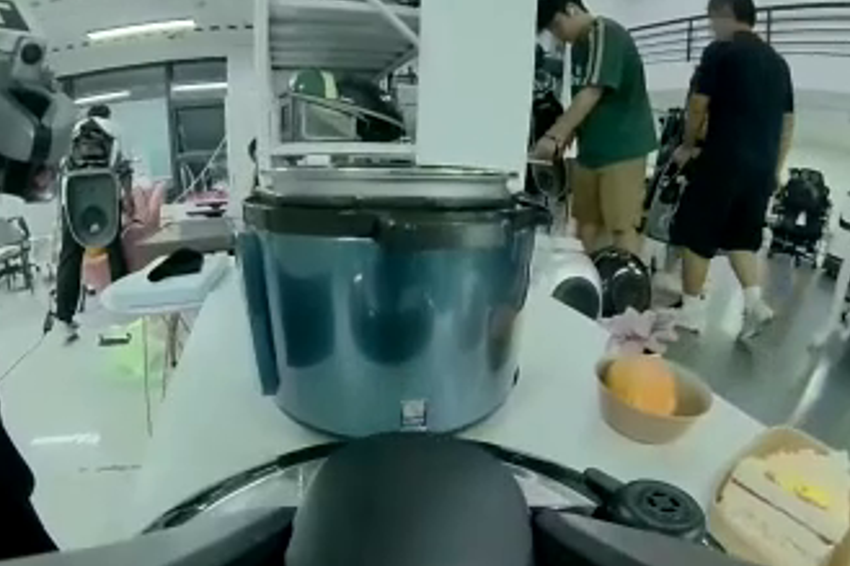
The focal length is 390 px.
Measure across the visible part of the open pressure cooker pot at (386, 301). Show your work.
True span ≈ 20.9 cm
Opposite edges: (246, 302), (525, 302)
Span in pixels = 525 - 246 = 279 px
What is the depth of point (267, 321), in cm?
27.9
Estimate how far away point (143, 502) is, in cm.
25.2
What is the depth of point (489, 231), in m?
0.211
